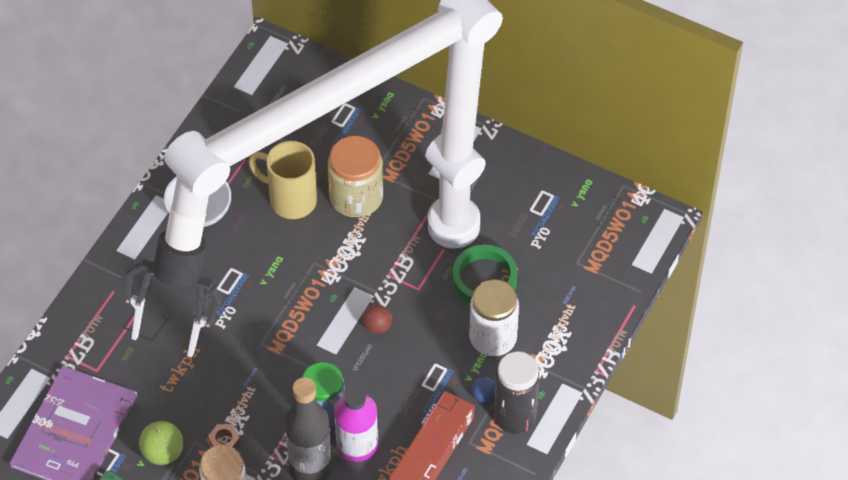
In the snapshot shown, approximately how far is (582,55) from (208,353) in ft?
2.282

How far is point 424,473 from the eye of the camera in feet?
11.668

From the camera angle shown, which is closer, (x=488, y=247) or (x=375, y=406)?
(x=375, y=406)

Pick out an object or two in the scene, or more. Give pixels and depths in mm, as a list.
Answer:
- ball (484,390): 3634 mm

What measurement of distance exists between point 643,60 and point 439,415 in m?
0.583

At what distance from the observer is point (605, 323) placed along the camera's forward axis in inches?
147.01

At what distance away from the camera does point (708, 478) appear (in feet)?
14.182

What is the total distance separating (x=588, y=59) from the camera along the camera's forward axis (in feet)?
12.089

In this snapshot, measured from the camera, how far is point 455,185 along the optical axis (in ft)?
11.990

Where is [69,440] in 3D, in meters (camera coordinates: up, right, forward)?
(-0.285, -0.504, 3.614)

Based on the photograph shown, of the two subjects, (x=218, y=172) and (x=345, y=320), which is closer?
(x=218, y=172)

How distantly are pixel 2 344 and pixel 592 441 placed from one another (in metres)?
1.047

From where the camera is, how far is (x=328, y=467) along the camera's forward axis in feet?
11.728

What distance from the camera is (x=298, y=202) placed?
12.456ft

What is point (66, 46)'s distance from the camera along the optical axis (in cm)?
481.6

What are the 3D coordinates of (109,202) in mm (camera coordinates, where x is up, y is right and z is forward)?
(68, -572, 4624)

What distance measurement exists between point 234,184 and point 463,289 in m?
0.401
